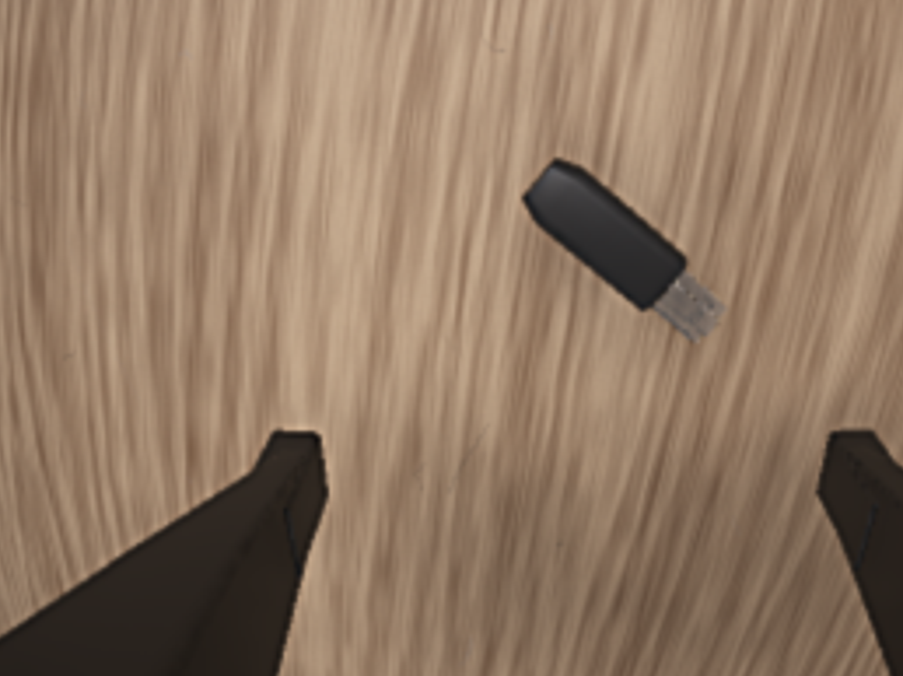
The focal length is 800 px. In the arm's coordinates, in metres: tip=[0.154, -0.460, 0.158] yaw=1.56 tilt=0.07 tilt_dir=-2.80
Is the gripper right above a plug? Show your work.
Plug: pixel (621, 246)
Going straight down, the gripper lands at: (570, 349)
Error right in the picture ≈ 0.011 m
Error up in the picture ≈ 0.029 m
Picture right, in the arm's axes = (cos(yaw), sin(yaw)) = (cos(1.56), sin(1.56)) = (0.011, 1.000)
Picture up, in the arm's axes = (-sin(yaw), cos(yaw)) = (-1.000, 0.011)
Move = error right × picture right + error up × picture up = 0.011 × (0.011, 1.000) + 0.029 × (-1.000, 0.011) = (-0.029, 0.011) m
Target = tip + move = (0.154, -0.460) + (-0.029, 0.011) = (0.125, -0.449) m
Distance to move = √((-0.029)² + 0.011²) = 0.031 m
Lined up (within 0.02 m)? 0.031 ≥ 0.02, so no
